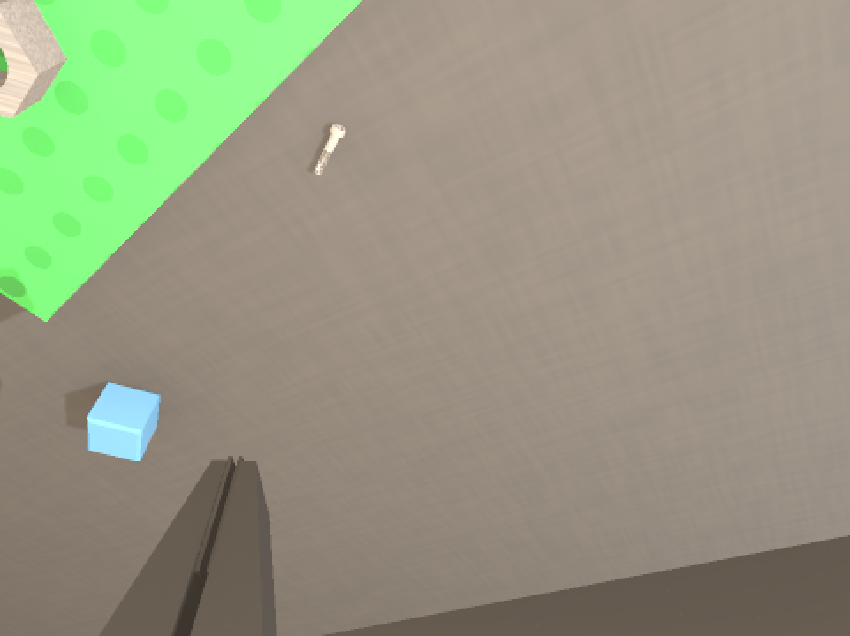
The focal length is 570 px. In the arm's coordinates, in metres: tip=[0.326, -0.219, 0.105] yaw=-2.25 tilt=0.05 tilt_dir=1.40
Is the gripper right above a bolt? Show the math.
Bolt: at (329, 147)
Where the gripper would land: (332, 192)
Offset right in the image ≈ 0.001 m
Offset up in the image ≈ 0.018 m
Image right, in the arm's axes = (cos(yaw), sin(yaw)) = (cos(-2.25), sin(-2.25)) = (-0.628, -0.778)
Image up, in the arm's axes = (-sin(yaw), cos(yaw)) = (0.778, -0.628)
Move = offset right × image right + offset up × image up = 0.001 × (-0.628, -0.778) + 0.018 × (0.778, -0.628) = (0.013, -0.012) m
Target = tip + move = (0.326, -0.219) + (0.013, -0.012) = (0.339, -0.231) m
Distance to move = √(0.013² + (-0.012)²) = 0.018 m
Lined up (within 0.02 m)? 0.018 < 0.02, so yes
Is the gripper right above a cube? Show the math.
Cube: at (122, 421)
Where the gripper would land: (332, 192)
Offset right in the image ≈ -0.101 m
Offset up in the image ≈ -0.107 m
Image right, in the arm's axes = (cos(yaw), sin(yaw)) = (cos(-2.25), sin(-2.25)) = (-0.628, -0.778)
Image up, in the arm's axes = (-sin(yaw), cos(yaw)) = (0.778, -0.628)
Move = offset right × image right + offset up × image up = -0.101 × (-0.628, -0.778) + (-0.107) × (0.778, -0.628) = (-0.020, 0.146) m
Target = tip + move = (0.326, -0.219) + (-0.020, 0.146) = (0.306, -0.073) m
Distance to move = √((-0.020)² + 0.146²) = 0.147 m
Lined up (within 0.02 m)? 0.147 ≥ 0.02, so no
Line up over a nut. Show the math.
Nut: at (13, 34)
Where the gripper would land: (332, 192)
Offset right in the image ≈ -0.082 m
Offset up in the image ≈ 0.056 m
Image right, in the arm's axes = (cos(yaw), sin(yaw)) = (cos(-2.25), sin(-2.25)) = (-0.628, -0.778)
Image up, in the arm's axes = (-sin(yaw), cos(yaw)) = (0.778, -0.628)
Move = offset right × image right + offset up × image up = -0.082 × (-0.628, -0.778) + 0.056 × (0.778, -0.628) = (0.095, 0.029) m
Target = tip + move = (0.326, -0.219) + (0.095, 0.029) = (0.421, -0.190) m
Distance to move = √(0.095² + 0.029²) = 0.099 m
Lined up already (within 0.02 m)? 0.099 ≥ 0.02, so no
